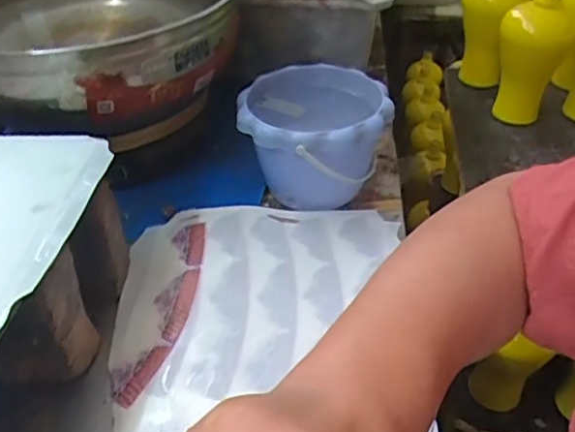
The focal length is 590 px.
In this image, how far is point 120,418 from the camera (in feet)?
1.504

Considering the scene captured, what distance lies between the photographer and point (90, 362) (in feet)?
1.624

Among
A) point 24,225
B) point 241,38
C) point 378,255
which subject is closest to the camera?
point 24,225

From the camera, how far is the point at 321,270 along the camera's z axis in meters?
0.580

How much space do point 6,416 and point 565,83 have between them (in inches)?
37.70

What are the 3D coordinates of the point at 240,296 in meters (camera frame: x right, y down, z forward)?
(-0.044, 0.075, 0.552)

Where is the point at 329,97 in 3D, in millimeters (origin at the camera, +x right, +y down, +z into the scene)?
(50, -140, 699)

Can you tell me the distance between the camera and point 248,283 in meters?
0.562

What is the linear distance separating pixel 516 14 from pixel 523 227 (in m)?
0.708

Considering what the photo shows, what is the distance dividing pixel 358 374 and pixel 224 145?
51.6cm

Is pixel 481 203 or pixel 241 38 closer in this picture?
pixel 481 203

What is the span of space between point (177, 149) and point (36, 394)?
1.044 ft

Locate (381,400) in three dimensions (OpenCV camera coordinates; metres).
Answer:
(0.039, 0.075, 0.240)

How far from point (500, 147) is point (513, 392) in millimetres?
367

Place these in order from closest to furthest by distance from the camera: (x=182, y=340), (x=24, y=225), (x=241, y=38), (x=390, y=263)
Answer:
(x=390, y=263) → (x=24, y=225) → (x=182, y=340) → (x=241, y=38)

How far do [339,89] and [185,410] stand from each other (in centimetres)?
39.4

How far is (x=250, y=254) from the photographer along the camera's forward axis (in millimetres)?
581

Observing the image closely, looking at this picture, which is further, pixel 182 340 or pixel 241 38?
pixel 241 38

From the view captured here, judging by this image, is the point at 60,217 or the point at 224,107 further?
the point at 224,107

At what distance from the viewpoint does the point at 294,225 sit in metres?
0.621

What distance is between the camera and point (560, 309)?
32.5 cm

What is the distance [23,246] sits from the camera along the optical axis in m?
0.419

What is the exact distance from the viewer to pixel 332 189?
0.613 metres
